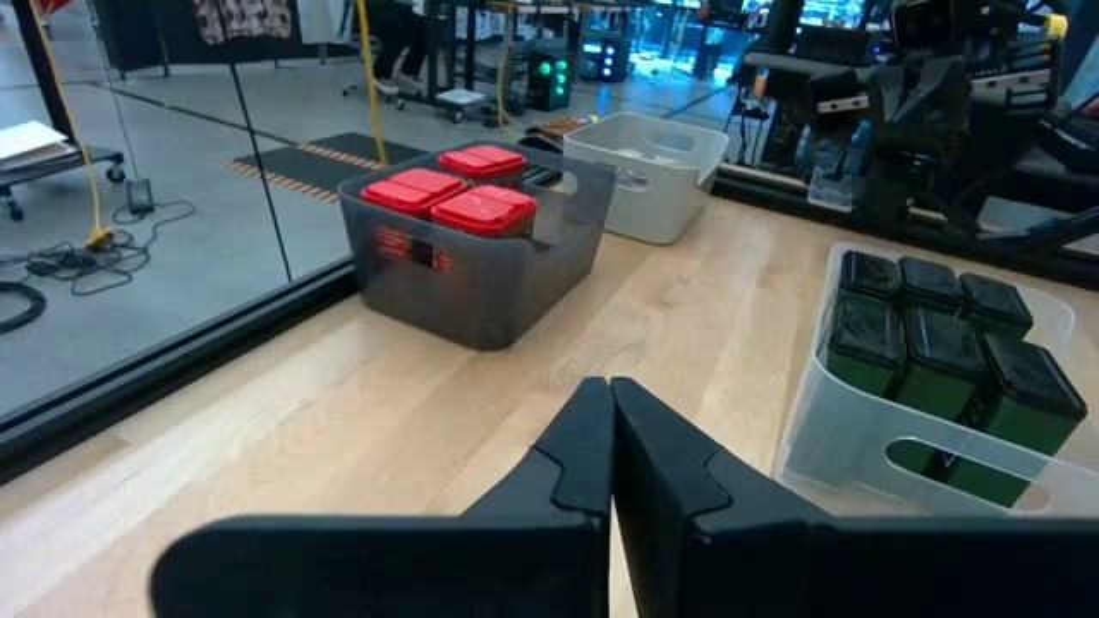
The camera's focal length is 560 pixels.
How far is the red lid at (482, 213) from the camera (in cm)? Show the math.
Physical span ≈ 6.4 cm
Edges: (431, 213), (533, 213)
Apparent span = 533 − 431 = 102 px
Distance from the camera = focal length × physical span / apparent span = 560 × 6.4 / 102 = 35.1 cm
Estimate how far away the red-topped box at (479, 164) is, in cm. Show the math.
Physical span ≈ 7.2 cm
Edges: (438, 161), (525, 169)
Apparent span = √((525 − 438)² + (169 − 161)²) = 87 px
Distance from the camera = focal length × physical span / apparent span = 560 × 7.2 / 87 = 46.3 cm
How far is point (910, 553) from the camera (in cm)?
3.4
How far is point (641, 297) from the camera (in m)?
0.44
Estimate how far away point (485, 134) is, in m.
3.87
